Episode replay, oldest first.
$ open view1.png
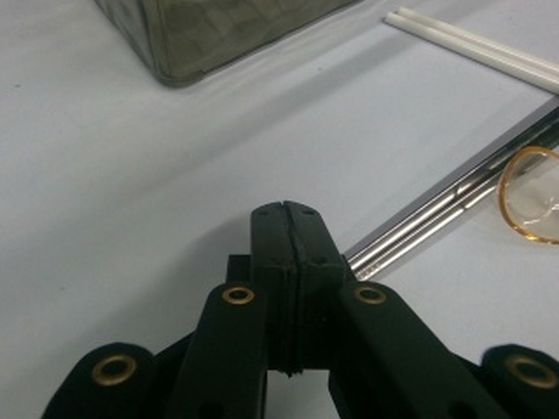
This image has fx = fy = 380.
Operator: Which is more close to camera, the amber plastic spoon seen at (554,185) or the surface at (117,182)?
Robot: The surface at (117,182).
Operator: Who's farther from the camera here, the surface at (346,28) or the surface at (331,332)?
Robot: The surface at (346,28).
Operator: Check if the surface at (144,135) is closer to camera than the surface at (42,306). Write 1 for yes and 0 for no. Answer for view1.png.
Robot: 0
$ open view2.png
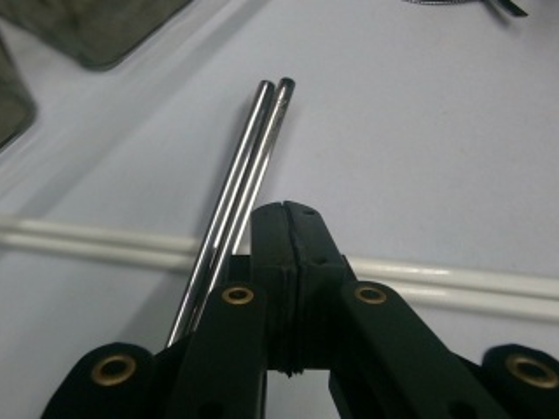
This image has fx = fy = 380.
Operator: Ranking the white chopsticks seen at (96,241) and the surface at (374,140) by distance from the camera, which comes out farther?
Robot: The surface at (374,140).
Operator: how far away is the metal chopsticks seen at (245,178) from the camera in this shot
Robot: Approximately 5.8 in.
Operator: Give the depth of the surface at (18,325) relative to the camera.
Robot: Approximately 4.3 in.
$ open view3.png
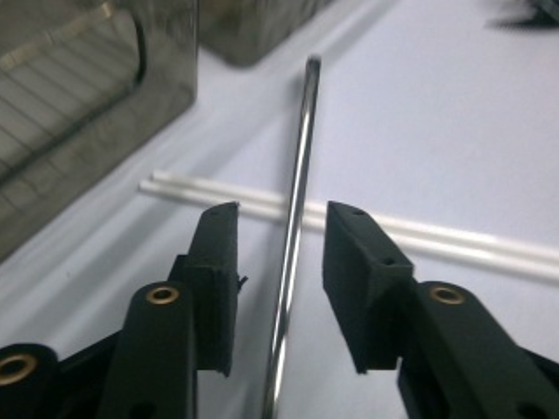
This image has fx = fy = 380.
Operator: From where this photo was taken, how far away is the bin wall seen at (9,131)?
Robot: Approximately 3.7 in.
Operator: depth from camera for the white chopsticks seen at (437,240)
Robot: Approximately 6.1 in.
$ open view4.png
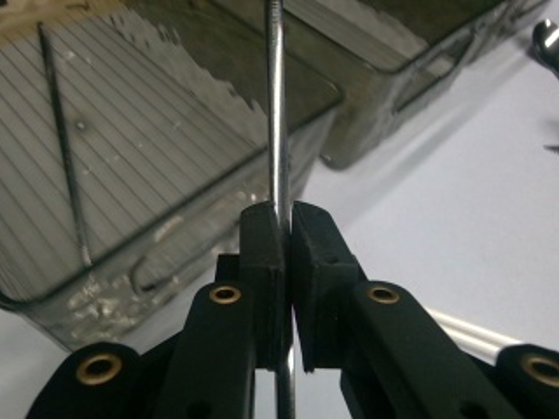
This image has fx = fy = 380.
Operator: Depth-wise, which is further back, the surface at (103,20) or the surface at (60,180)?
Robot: The surface at (103,20).
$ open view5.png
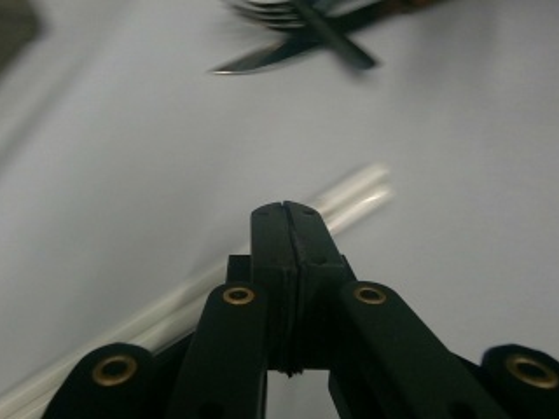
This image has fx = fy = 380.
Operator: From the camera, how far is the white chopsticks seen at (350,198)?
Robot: Approximately 5.9 in.
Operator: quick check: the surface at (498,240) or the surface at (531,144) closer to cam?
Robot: The surface at (498,240).
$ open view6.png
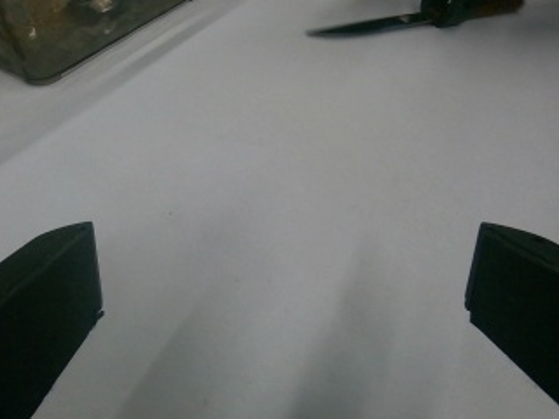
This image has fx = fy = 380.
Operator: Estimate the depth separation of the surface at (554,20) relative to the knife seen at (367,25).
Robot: Approximately 2.5 in.
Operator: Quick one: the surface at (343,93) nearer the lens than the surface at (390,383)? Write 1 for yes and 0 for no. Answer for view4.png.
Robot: 0
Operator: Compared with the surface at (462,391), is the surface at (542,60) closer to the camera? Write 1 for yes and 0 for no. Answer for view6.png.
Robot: 0
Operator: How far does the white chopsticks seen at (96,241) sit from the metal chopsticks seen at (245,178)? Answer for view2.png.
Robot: Approximately 2.3 in.
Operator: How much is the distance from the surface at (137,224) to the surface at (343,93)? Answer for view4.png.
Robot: Approximately 4.9 in.
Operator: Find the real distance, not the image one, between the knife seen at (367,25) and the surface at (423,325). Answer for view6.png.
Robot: Approximately 8.8 in.
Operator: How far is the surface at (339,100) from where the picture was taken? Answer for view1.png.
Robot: Approximately 5.6 in.
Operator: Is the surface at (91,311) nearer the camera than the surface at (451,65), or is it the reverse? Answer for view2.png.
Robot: The surface at (91,311).
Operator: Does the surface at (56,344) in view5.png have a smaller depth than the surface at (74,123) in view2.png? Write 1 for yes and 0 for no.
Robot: 1
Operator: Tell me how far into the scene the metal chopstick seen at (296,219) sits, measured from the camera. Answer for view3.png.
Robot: Approximately 5.9 in.
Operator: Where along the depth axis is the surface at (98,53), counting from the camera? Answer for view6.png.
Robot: Approximately 8.3 in.
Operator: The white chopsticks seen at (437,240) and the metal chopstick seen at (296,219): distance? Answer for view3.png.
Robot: Approximately 2.3 in.
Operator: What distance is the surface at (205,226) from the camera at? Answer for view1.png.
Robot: Approximately 4.6 in.
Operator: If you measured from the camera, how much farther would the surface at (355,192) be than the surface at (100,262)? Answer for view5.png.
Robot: Approximately 0.9 in.
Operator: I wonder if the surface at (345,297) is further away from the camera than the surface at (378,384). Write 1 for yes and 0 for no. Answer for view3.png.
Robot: 0
